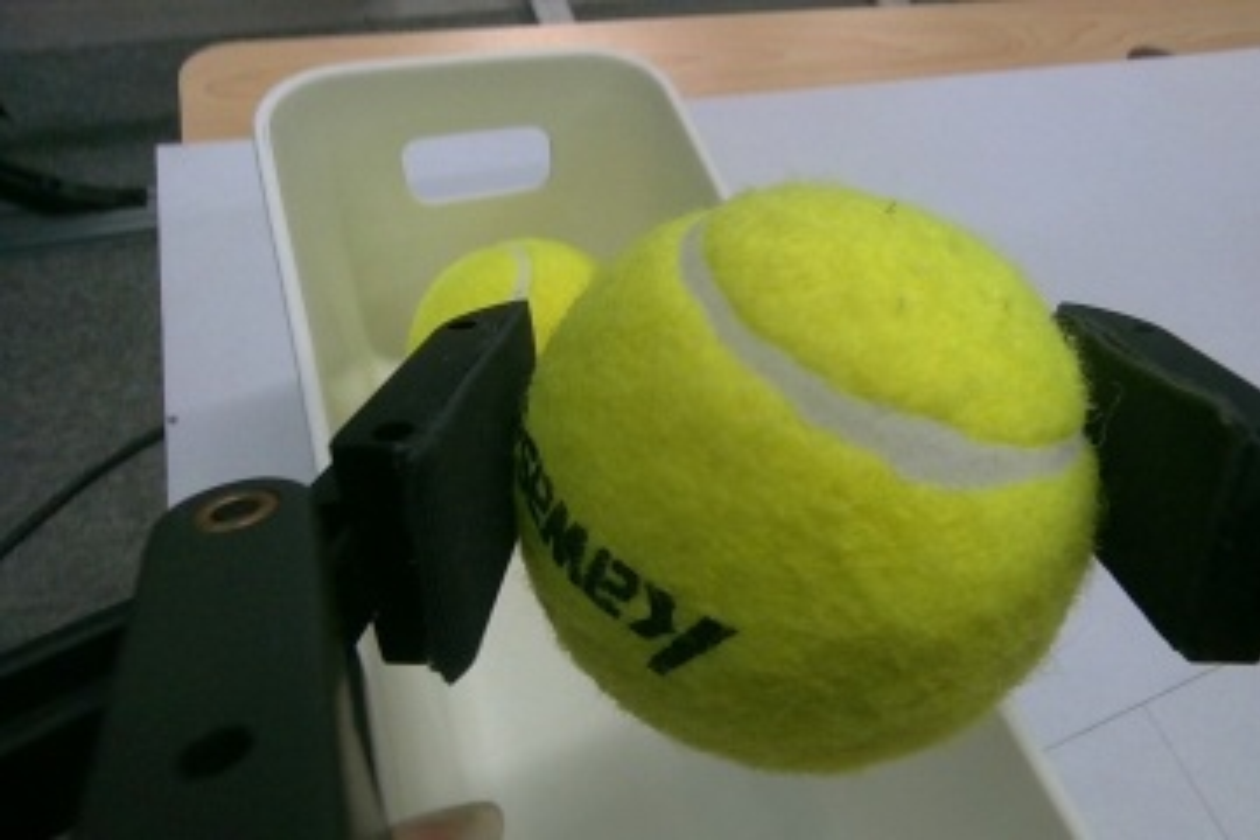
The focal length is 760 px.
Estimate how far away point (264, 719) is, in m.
0.051
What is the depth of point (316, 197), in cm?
19.4
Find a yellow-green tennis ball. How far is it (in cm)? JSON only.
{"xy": [806, 467], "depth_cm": 6.8}
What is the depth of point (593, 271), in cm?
20.4
